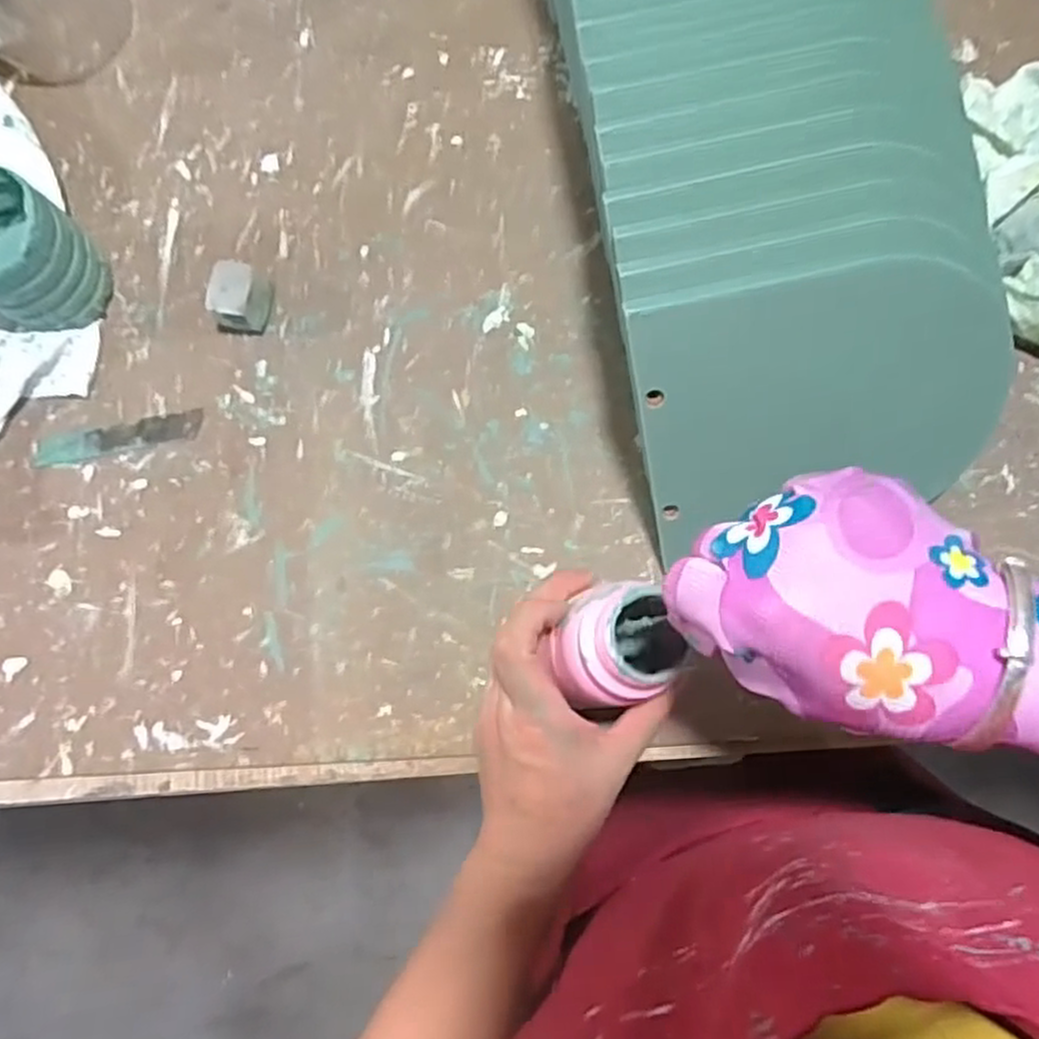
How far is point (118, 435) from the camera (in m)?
0.434
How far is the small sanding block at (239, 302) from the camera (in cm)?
42.6
